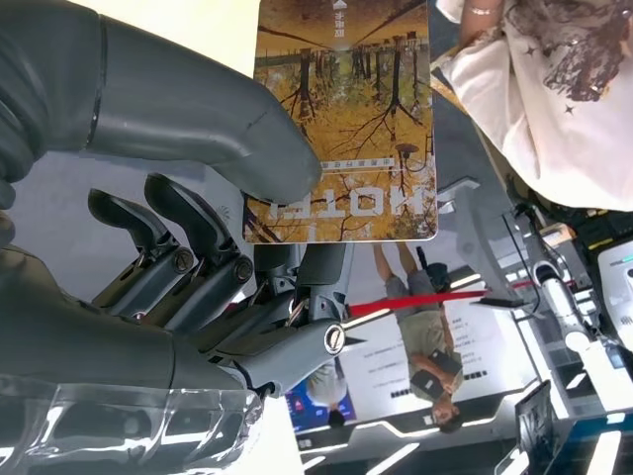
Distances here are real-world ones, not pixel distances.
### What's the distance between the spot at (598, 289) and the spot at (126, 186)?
The distance from the spot at (598, 289) to the spot at (126, 186) is 2.17 meters.

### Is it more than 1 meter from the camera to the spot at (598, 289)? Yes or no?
Yes.

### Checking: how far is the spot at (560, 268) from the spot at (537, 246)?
The segment joining the spot at (560, 268) and the spot at (537, 246) has a length of 0.13 meters.

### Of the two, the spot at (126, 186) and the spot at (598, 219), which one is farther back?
Out of the spot at (126, 186) and the spot at (598, 219), the one further from the camera is the spot at (126, 186).

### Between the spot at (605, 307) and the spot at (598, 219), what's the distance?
The segment joining the spot at (605, 307) and the spot at (598, 219) has a length of 0.38 meters.

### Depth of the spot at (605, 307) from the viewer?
In this image, the depth of the spot at (605, 307) is roughly 1.64 meters.

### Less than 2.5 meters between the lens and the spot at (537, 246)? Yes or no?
Yes.

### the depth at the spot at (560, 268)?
From the viewpoint of this photo, the spot at (560, 268) is 1.82 meters away.

